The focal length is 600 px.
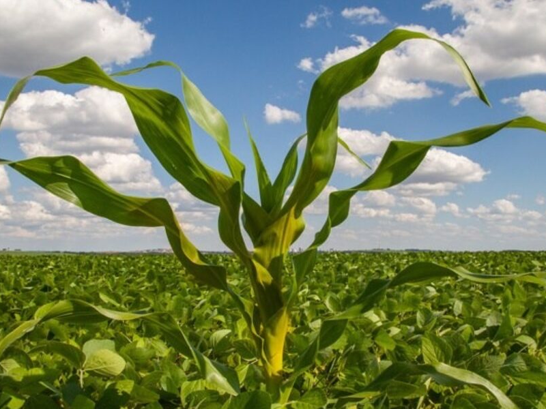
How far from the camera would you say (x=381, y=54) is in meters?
1.46

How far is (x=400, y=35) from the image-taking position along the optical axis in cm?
145

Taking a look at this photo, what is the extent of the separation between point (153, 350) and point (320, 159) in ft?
2.62

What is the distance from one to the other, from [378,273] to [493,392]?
13.1 ft

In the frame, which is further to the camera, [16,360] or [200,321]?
[200,321]

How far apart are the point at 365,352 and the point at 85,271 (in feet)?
16.2

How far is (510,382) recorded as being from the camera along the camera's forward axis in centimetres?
166

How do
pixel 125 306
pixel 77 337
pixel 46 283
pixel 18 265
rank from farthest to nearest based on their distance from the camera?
pixel 18 265
pixel 46 283
pixel 125 306
pixel 77 337

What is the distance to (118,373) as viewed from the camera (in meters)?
1.59

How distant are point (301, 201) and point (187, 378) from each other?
592mm

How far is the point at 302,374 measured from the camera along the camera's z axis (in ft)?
6.21

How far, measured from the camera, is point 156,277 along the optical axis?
4.28 metres

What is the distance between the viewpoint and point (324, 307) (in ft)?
9.22

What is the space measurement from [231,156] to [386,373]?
0.67 metres

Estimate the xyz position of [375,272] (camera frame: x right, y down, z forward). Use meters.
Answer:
(0.91, 0.60, 5.34)

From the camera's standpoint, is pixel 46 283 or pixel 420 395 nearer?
pixel 420 395

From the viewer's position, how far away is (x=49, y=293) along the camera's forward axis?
362 centimetres

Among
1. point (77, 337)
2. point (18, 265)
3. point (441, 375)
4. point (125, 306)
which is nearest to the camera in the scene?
point (441, 375)

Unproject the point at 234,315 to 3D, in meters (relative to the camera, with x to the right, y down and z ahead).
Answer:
(-0.16, 0.47, 2.54)

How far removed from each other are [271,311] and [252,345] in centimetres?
33

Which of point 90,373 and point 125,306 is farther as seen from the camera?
point 125,306

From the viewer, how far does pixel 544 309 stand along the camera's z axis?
101 inches

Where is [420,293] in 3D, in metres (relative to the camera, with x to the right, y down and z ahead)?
(0.79, 0.48, 3.23)
